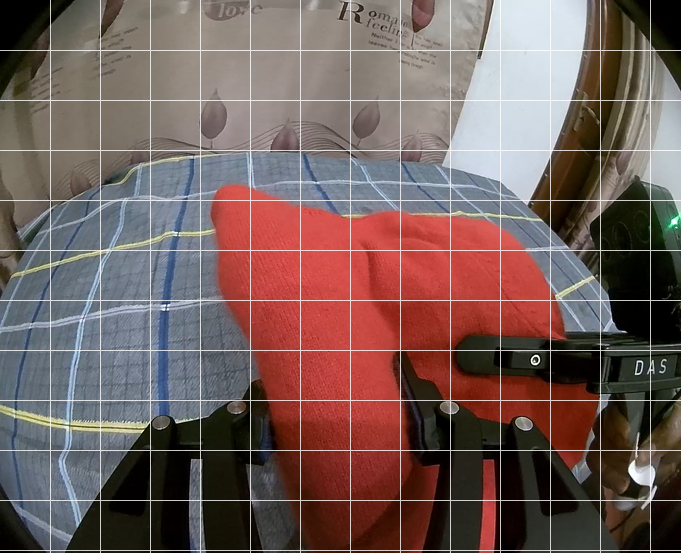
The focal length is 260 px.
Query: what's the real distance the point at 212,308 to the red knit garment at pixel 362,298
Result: 6.3in
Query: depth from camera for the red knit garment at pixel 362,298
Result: 4.1in
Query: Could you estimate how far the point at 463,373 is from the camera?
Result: 4.3in
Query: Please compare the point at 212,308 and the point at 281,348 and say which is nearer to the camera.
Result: The point at 281,348
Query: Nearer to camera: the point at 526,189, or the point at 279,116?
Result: The point at 279,116
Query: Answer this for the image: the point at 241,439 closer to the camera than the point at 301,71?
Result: Yes
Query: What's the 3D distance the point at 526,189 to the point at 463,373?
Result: 37.2in
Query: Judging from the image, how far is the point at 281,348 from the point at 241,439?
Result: 1.3in
